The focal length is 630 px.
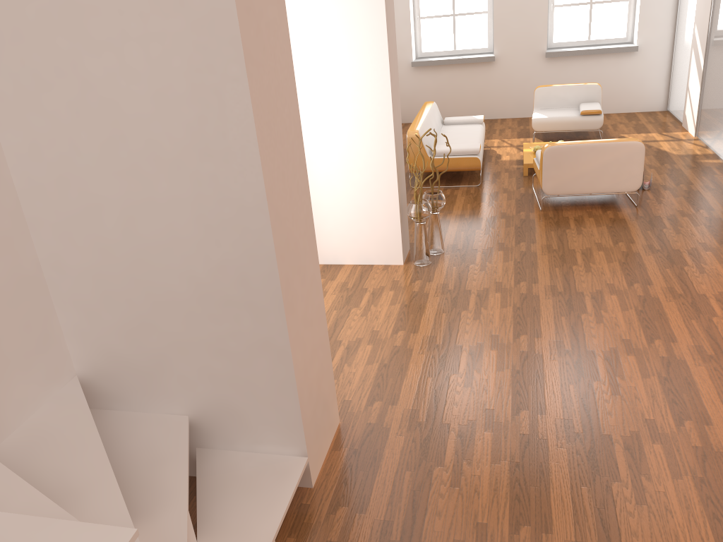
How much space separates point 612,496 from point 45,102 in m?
2.87

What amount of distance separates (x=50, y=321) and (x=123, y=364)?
1.22 ft

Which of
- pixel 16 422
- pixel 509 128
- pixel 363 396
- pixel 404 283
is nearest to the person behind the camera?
pixel 16 422

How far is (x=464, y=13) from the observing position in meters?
10.1

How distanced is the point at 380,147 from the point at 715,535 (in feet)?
11.0

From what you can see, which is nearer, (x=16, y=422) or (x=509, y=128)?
(x=16, y=422)

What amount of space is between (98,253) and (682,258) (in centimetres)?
425

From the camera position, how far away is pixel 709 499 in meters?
2.69

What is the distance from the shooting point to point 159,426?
9.52ft

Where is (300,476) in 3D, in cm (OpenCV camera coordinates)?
(-27, 92, 279)

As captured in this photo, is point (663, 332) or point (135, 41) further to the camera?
point (663, 332)

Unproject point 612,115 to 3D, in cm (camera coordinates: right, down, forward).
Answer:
(393, -244, 980)

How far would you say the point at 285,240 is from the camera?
8.49 ft

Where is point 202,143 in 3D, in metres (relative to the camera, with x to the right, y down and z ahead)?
(-0.60, -0.48, 2.35)

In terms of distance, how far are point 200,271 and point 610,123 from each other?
27.3 feet

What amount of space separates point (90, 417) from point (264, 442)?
2.52 feet

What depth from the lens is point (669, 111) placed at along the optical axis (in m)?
9.55

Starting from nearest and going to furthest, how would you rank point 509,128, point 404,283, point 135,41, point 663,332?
point 135,41 < point 663,332 < point 404,283 < point 509,128

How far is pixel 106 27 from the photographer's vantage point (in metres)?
2.24

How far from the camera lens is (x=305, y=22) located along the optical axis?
4.62 m

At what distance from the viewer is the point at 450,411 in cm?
341

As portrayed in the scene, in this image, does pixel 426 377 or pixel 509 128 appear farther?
pixel 509 128

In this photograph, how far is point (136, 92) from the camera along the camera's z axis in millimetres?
2326
